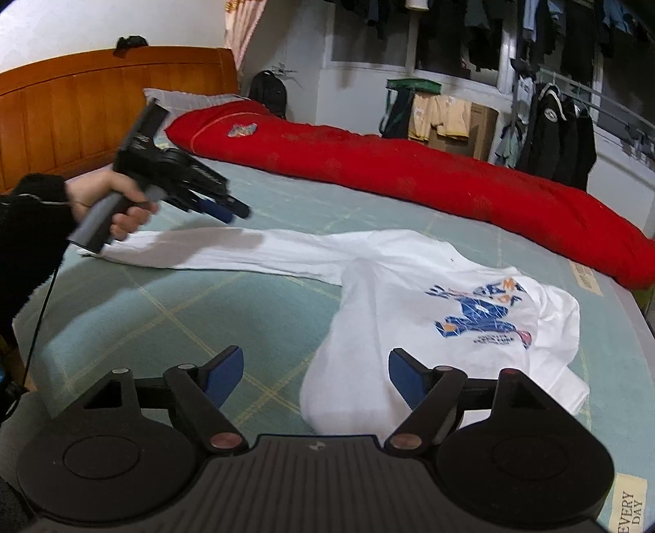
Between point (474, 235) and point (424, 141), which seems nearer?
point (474, 235)

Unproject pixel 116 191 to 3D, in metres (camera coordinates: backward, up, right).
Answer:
(-0.269, 0.100, -0.219)

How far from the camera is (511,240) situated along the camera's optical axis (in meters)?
0.60

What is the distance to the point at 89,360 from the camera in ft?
0.82

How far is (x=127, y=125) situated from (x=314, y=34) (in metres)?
1.90

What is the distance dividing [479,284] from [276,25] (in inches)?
91.82

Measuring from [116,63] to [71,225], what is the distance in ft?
4.21

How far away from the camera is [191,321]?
12.48 inches

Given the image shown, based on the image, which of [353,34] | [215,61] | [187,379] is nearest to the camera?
[187,379]

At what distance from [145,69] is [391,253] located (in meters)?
1.44

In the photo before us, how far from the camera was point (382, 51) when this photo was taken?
1969 mm

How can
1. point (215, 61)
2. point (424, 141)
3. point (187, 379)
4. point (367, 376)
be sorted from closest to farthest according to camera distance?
point (187, 379), point (367, 376), point (215, 61), point (424, 141)

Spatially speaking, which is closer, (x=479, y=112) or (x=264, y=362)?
(x=264, y=362)

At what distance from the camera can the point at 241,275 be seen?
401 millimetres

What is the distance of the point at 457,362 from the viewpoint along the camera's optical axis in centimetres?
22.2

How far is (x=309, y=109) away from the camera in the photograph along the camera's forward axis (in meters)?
2.41

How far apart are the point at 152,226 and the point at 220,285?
0.26 m

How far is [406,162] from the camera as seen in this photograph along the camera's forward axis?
0.72 meters

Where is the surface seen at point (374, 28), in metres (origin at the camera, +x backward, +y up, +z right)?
(-1.878, 2.135, 0.475)

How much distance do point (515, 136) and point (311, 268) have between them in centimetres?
182.2

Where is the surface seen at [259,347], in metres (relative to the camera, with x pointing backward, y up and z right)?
(-0.297, -0.063, -0.059)

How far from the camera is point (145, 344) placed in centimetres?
28.1

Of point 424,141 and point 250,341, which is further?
point 424,141
